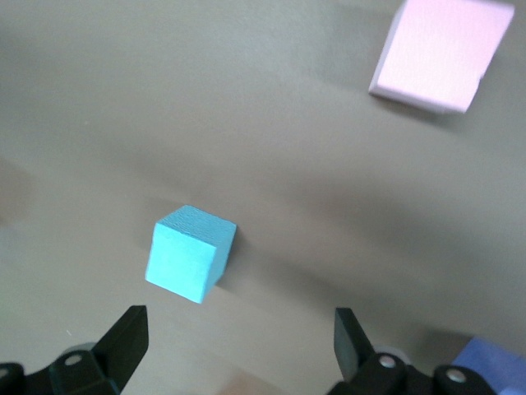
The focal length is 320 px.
- What's the forward offset of the block at (189, 253) from the fingertips along the tool axis? [millimeters] Roughly is fine. Tell me briefly.
- 123 millimeters in the pointing direction.
- Give the lateral move that would center the gripper on the block at (189, 253). [millimeters] Roughly is fine. Tell me briefly.
- 56 millimeters left, approximately.
